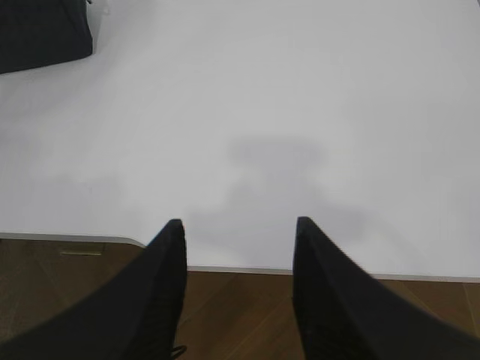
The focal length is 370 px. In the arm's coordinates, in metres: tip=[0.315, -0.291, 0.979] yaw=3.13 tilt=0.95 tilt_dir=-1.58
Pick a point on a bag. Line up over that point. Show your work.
Bag: at (43, 33)
Going straight down, the gripper lands at: (236, 327)
Offset right in the image ≈ -0.226 m
Offset up in the image ≈ 0.322 m
Image right, in the arm's axes = (cos(yaw), sin(yaw)) = (cos(3.13), sin(3.13)) = (-1.000, 0.012)
Image up, in the arm's axes = (-sin(yaw), cos(yaw)) = (-0.012, -1.000)
Move = offset right × image right + offset up × image up = -0.226 × (-1.000, 0.012) + 0.322 × (-0.012, -1.000) = (0.222, -0.325) m
Target = tip + move = (0.315, -0.291) + (0.222, -0.325) = (0.537, -0.616) m
Length of the move = √(0.222² + (-0.325)²) = 0.394 m
Lined up already (within 0.02 m)? 0.394 ≥ 0.02, so no
